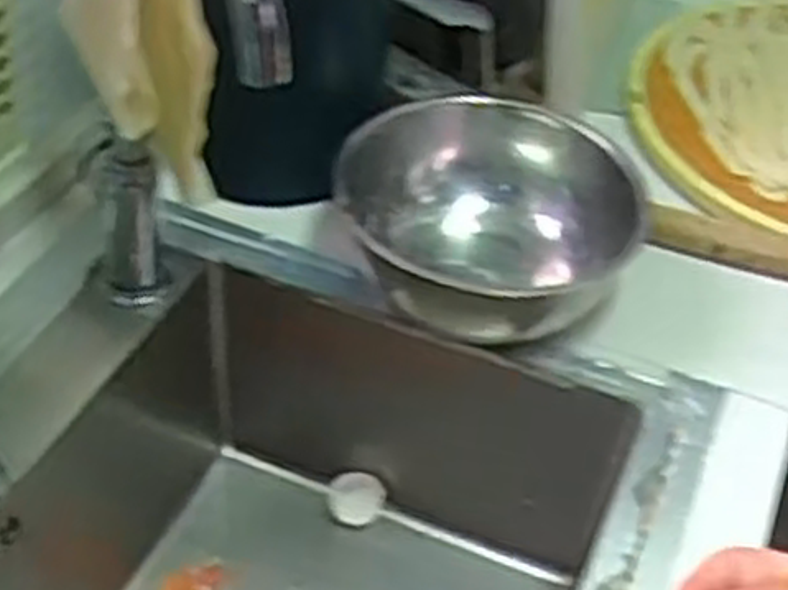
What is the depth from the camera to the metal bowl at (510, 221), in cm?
94.1
